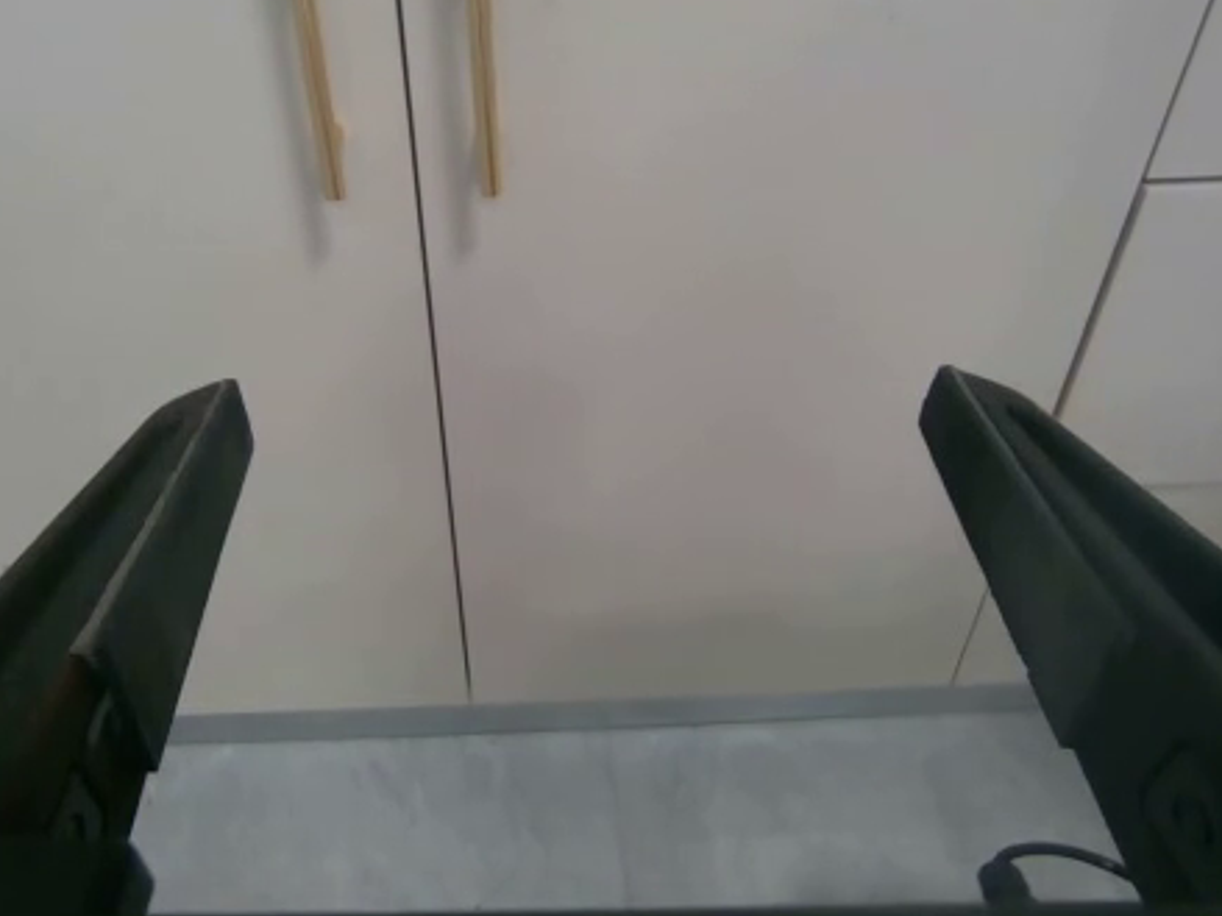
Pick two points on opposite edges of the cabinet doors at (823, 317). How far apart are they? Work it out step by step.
Physical size ≈ 39.7 cm
Edge pixels: (438, 317), (1084, 317)
Size in pixels = 1084 − 438 = 646 px
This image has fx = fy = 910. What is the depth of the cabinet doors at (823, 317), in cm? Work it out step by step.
Depth = focal length × physical size ÷ size in pixels = 910 × 39.7 ÷ 646 = 55.9 cm
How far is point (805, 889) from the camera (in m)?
0.74
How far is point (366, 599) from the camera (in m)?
0.69
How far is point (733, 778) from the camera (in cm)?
81.6
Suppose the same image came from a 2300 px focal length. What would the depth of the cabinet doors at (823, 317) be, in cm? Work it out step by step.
Depth = focal length × physical size ÷ size in pixels = 2300 × 39.7 ÷ 646 = 141.3 cm
